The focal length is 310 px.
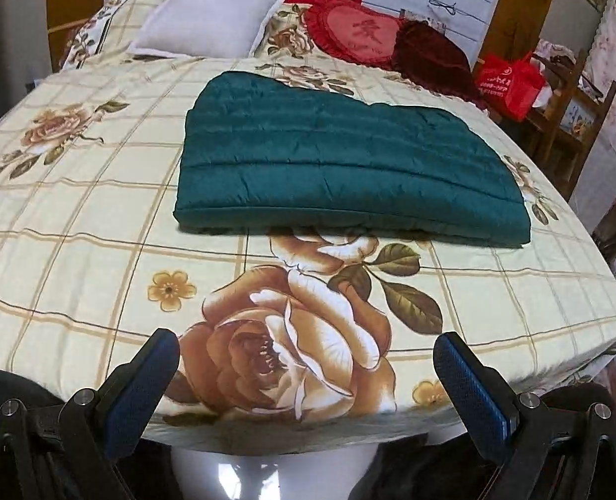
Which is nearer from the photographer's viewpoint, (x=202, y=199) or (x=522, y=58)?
(x=202, y=199)

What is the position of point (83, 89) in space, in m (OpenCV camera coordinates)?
(-0.543, -0.391, 0.517)

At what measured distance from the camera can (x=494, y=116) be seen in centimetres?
110.5

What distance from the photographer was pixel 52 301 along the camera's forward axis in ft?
0.704

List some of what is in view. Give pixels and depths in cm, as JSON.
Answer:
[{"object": "dark green quilted garment", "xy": [345, 160], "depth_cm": 31.1}, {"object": "bed", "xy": [61, 234], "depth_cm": 26.4}]

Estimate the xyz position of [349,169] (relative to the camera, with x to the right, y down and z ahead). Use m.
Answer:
(0.043, -0.083, 0.308)

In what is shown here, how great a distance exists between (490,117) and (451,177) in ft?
3.689

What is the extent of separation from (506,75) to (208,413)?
5.309 ft

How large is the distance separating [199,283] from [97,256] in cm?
11.8

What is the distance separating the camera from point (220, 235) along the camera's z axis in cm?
30.8

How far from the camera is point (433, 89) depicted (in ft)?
3.321

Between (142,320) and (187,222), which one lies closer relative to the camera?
(142,320)

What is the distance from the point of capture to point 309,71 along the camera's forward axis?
0.742 meters

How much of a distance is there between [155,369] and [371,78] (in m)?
0.936

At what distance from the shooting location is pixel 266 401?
210mm

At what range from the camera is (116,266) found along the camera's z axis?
10.14 inches

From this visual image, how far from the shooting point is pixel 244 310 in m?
0.257

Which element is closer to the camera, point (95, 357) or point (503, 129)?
point (95, 357)
